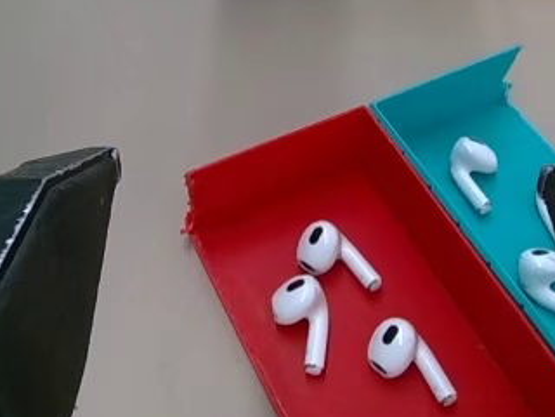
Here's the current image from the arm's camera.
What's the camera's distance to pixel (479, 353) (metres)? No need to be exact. around 0.23 metres
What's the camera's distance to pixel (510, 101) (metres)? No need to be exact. around 0.28 metres
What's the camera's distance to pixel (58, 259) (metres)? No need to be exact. around 0.08 metres
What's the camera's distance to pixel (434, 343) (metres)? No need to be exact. around 0.23 metres
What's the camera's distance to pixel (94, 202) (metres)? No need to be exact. around 0.09 metres
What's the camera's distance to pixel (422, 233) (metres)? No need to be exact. around 0.24 metres
